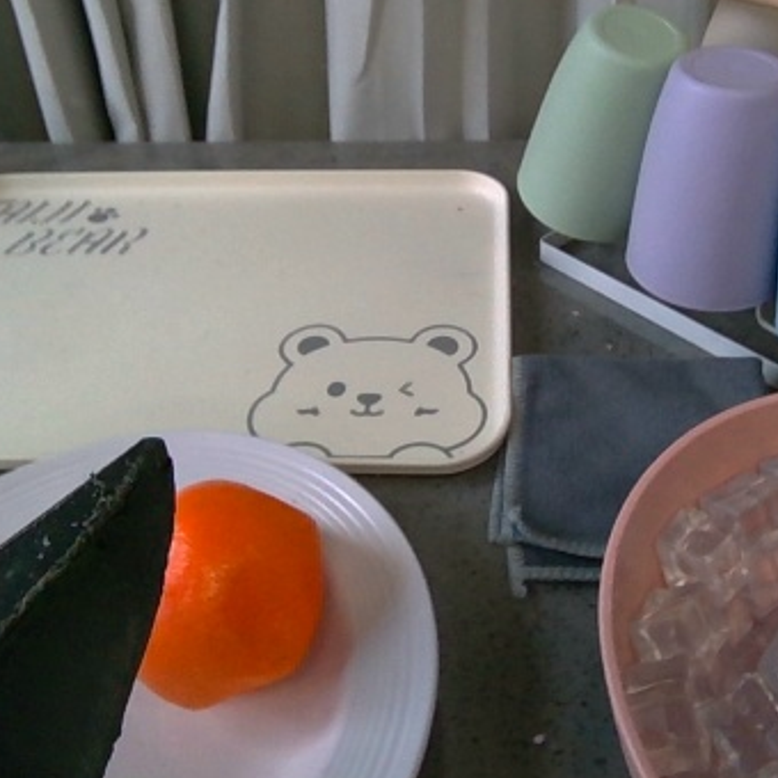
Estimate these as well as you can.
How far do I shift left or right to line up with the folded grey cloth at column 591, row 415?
right: 1.8 inches
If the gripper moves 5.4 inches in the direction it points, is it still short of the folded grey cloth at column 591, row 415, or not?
yep
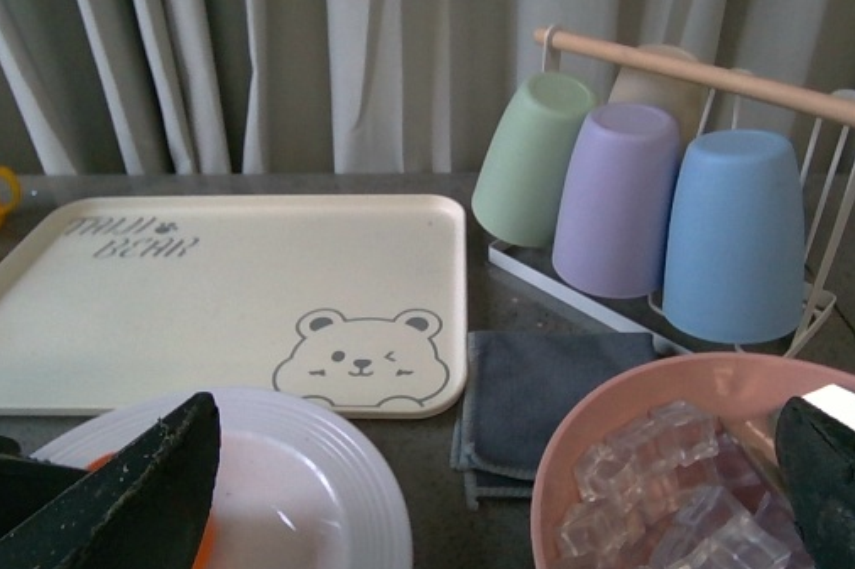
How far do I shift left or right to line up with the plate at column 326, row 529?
left: 2.6 inches
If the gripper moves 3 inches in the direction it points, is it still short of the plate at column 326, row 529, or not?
yep
